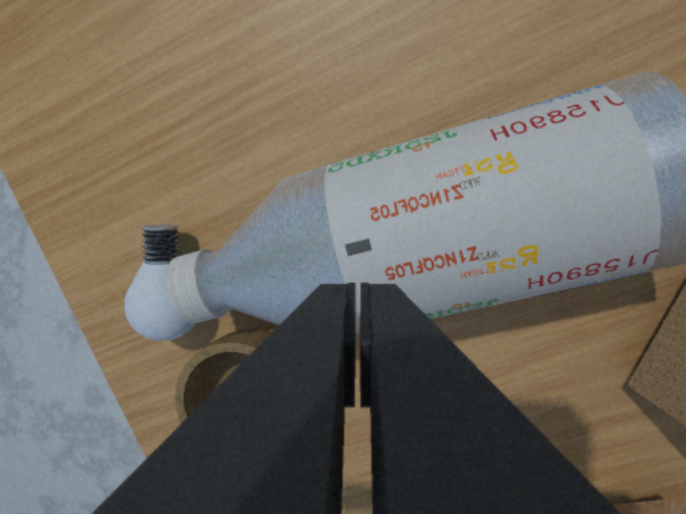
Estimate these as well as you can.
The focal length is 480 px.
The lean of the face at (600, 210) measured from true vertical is 84 degrees.
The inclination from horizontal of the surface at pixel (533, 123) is 52 degrees.
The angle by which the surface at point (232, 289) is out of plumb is 59 degrees.
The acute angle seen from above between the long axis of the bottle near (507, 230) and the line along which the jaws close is 16 degrees.
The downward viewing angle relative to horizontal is 76 degrees.
